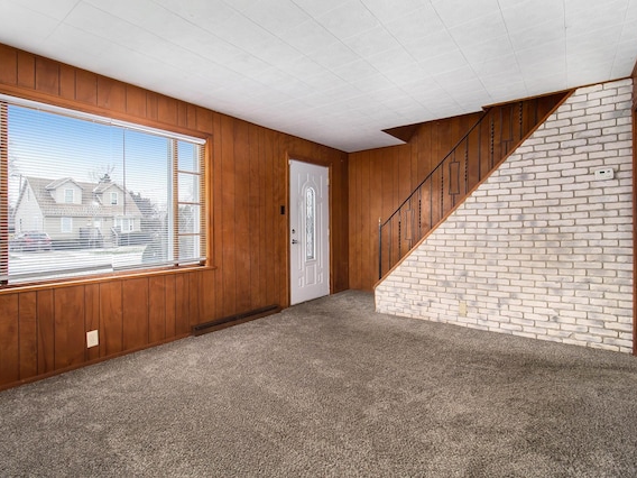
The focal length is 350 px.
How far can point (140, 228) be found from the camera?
11.2ft

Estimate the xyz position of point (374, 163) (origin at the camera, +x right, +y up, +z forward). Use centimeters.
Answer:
(95, 130, 610)

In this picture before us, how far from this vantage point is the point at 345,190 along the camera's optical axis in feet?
20.9

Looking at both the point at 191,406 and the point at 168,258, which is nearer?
the point at 191,406

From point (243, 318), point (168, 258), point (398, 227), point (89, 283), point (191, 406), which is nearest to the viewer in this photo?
point (191, 406)

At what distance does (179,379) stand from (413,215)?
4149 mm

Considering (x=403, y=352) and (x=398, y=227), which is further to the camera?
(x=398, y=227)

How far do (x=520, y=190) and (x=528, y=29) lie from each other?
177cm

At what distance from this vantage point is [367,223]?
623 cm

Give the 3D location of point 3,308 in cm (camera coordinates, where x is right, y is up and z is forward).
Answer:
(-231, -51, 253)

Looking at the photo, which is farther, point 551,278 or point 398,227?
point 398,227

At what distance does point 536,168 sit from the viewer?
375cm

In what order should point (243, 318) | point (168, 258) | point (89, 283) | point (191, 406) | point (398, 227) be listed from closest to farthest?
point (191, 406)
point (89, 283)
point (168, 258)
point (243, 318)
point (398, 227)

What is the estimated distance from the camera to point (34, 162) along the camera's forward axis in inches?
106

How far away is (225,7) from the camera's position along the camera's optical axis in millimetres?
2149

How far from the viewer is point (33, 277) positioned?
2.68 m

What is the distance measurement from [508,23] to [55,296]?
3.92 meters

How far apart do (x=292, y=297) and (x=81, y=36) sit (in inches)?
149

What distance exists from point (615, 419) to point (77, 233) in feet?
13.3

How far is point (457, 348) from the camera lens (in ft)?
11.4

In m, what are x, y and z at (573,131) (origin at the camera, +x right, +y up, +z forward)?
(2.51, 1.06, 3.57)

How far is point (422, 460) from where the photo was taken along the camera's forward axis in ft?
5.85

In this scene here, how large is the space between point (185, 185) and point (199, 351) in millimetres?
1738
